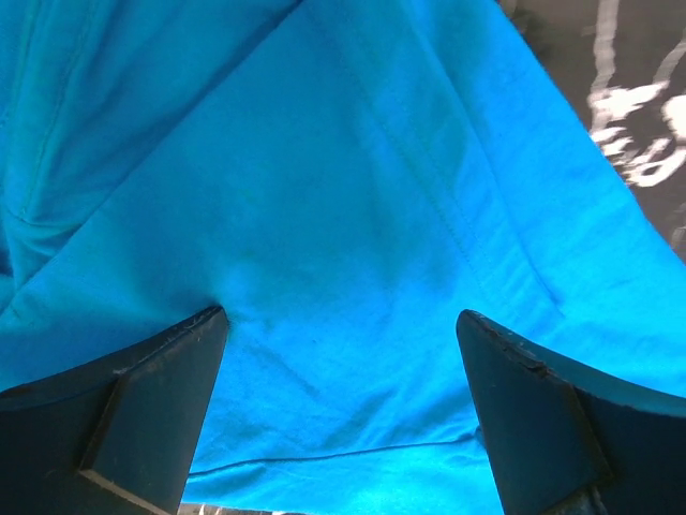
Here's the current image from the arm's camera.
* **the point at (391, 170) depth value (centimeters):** 13.4
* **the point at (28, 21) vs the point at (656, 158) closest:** point at (28, 21)
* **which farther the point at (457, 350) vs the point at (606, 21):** point at (457, 350)
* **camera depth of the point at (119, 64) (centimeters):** 10.5
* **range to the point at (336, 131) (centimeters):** 12.5
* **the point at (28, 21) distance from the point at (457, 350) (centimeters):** 17.0
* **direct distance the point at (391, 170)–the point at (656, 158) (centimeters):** 11.2
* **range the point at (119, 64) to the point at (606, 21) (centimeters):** 14.3
